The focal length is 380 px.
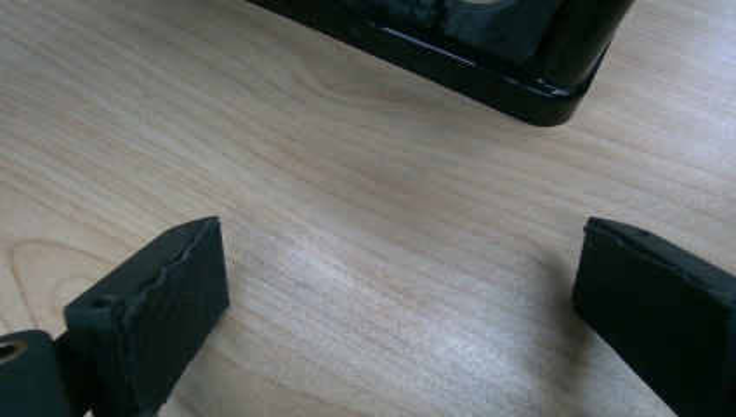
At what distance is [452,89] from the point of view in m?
0.132

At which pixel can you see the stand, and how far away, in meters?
(485,70), 0.121 meters

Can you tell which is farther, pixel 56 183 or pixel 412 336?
pixel 56 183

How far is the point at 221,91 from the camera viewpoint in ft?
0.437

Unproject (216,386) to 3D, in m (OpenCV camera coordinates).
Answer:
(-0.036, 0.043, 0.091)

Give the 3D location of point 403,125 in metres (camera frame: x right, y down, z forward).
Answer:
(0.012, -0.027, 0.126)

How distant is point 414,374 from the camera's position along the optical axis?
0.300 ft

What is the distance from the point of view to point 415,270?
0.103 m

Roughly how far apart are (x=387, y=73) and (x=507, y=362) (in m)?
0.101

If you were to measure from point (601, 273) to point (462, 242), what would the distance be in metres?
0.036

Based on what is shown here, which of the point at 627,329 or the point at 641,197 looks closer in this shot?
the point at 627,329

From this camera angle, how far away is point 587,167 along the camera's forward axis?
0.386 feet

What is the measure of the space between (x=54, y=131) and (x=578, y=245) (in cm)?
17.0

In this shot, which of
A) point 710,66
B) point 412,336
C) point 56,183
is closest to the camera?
point 412,336

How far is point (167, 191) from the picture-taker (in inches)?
4.53

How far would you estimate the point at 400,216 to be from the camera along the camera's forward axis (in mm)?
111

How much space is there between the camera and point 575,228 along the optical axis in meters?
0.108

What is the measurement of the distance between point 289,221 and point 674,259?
0.291 ft
